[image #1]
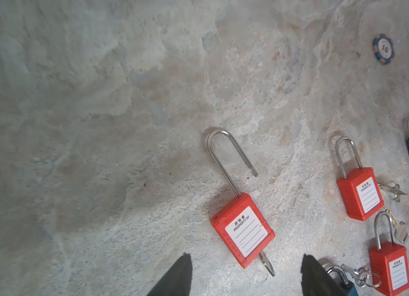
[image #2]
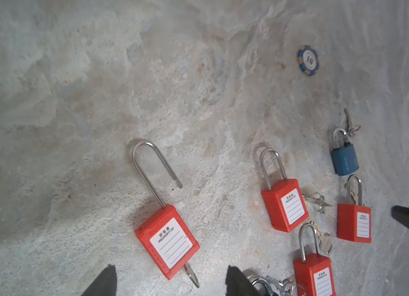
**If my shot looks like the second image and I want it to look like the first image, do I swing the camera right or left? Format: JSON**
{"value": "left"}

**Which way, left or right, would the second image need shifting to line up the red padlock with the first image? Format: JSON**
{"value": "right"}

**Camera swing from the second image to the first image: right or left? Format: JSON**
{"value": "left"}

